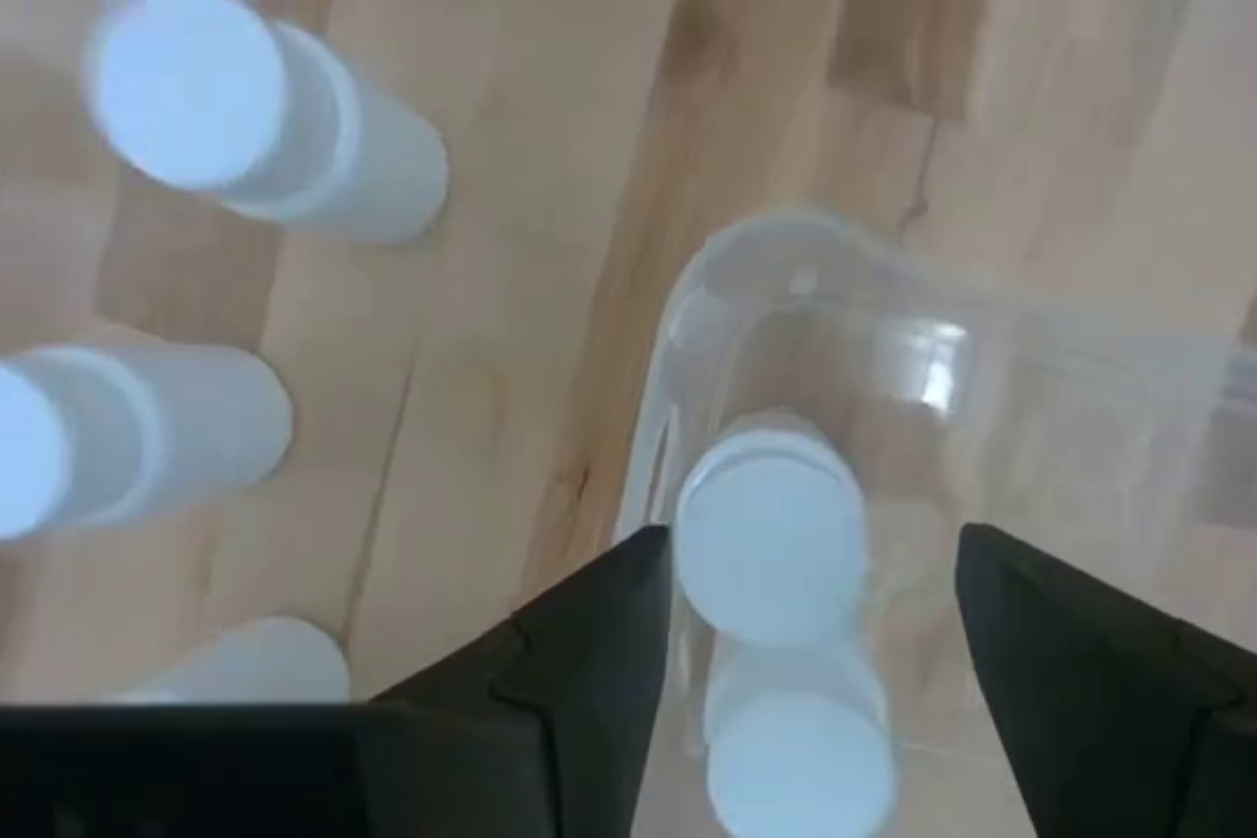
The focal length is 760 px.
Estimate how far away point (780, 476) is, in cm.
13.9
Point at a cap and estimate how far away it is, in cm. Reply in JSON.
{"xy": [187, 70], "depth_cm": 13.4}
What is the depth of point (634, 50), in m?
0.201
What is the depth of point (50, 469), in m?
0.143
